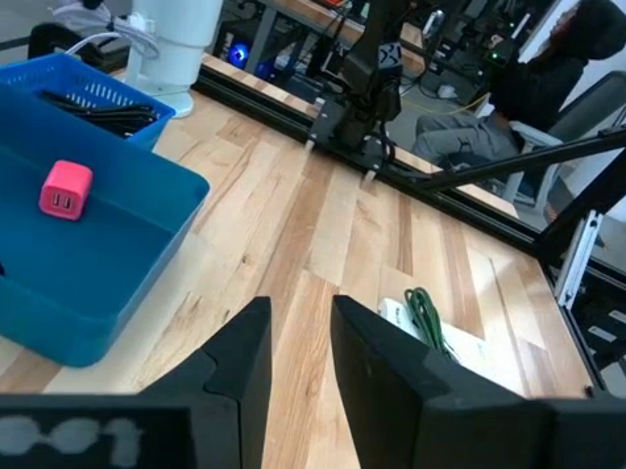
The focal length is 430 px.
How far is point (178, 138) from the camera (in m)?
0.550
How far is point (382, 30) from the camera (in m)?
0.563
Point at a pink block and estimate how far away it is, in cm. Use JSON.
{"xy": [66, 189], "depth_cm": 35.2}
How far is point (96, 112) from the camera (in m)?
0.444
